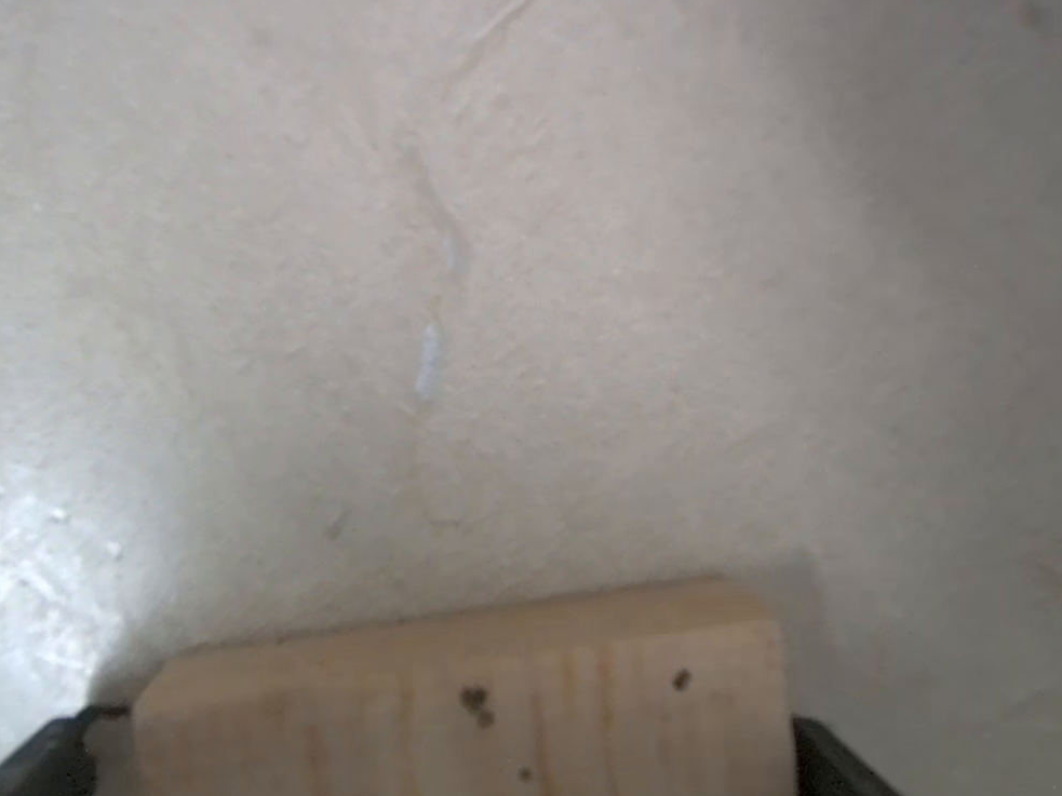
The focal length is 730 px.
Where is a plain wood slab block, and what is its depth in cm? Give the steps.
Position in the image: (573, 730)
Edge pixels: (142, 783), (788, 707)
Apparent size = √((788 − 142)² + (783 − 707)²) = 650 px
True size ≈ 7.5 cm
Depth = focal length × true size ÷ apparent size = 730 × 7.5 ÷ 650 = 8.4 cm
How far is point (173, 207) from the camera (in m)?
0.095
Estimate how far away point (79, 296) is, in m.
0.095
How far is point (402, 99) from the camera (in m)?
0.094
